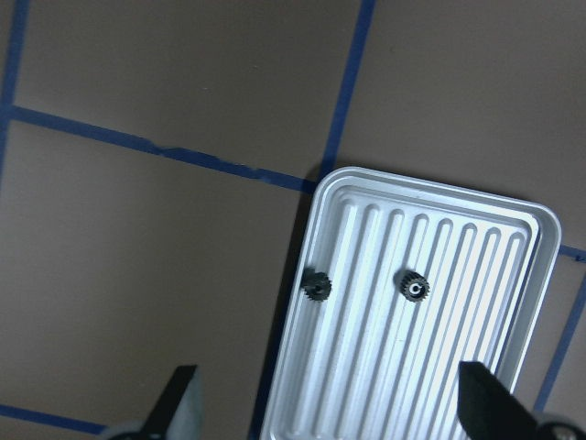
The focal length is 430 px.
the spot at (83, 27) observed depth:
30.4 centimetres.
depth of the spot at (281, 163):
32.8 centimetres.
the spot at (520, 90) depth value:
32.7 centimetres.
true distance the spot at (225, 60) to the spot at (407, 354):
27.6 centimetres.
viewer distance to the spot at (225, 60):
31.3 centimetres.
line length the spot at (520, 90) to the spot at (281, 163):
19.2 centimetres.
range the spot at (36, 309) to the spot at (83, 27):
22.0 centimetres.
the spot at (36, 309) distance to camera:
33.9 centimetres.
